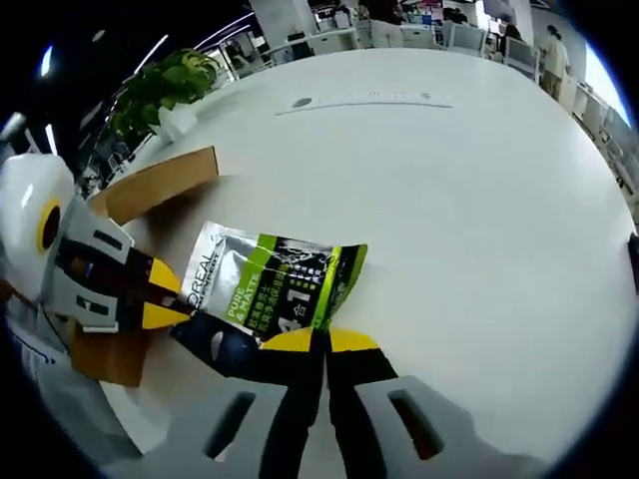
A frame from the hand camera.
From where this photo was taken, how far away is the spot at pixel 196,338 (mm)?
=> 135 millimeters
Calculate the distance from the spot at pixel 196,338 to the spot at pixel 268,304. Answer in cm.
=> 7.5 centimeters
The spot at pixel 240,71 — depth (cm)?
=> 373.6 centimeters
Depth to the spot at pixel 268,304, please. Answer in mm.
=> 138 millimeters
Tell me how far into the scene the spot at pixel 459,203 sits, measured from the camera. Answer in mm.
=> 142 millimeters
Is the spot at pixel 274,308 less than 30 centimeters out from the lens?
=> Yes
